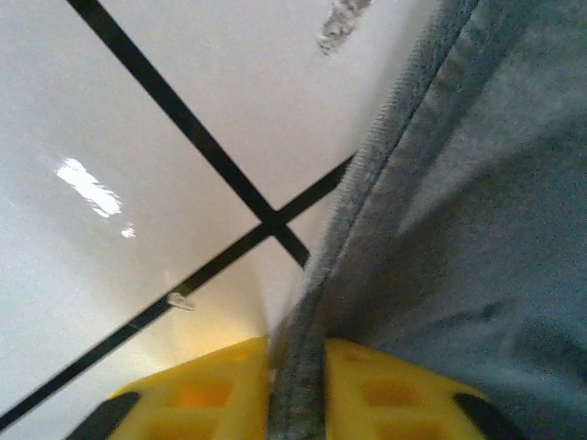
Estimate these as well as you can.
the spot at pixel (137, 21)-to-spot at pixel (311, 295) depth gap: 2.1cm
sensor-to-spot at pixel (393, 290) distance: 8.4cm
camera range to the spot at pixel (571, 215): 8.3cm
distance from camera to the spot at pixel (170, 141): 6.9cm
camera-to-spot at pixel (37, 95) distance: 6.3cm
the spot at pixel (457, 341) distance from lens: 9.2cm
